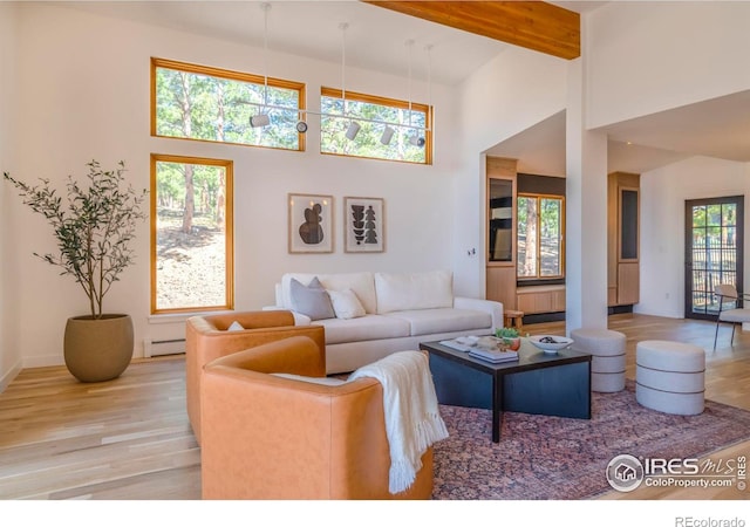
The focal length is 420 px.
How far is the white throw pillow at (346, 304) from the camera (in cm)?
420.7
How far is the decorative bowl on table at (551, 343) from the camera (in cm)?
294.3
